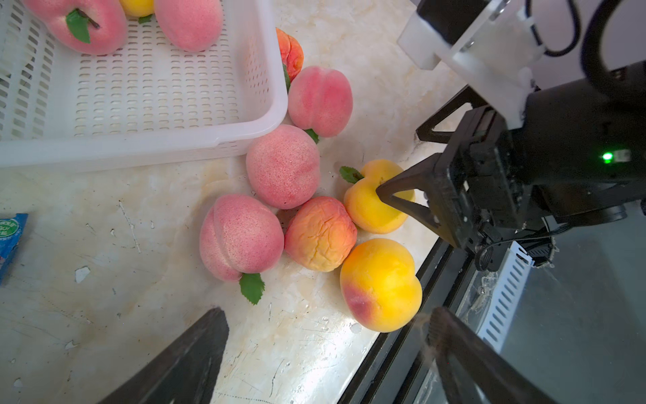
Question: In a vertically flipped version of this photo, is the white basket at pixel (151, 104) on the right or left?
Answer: left

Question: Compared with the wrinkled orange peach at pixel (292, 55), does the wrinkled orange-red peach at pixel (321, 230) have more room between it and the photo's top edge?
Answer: yes

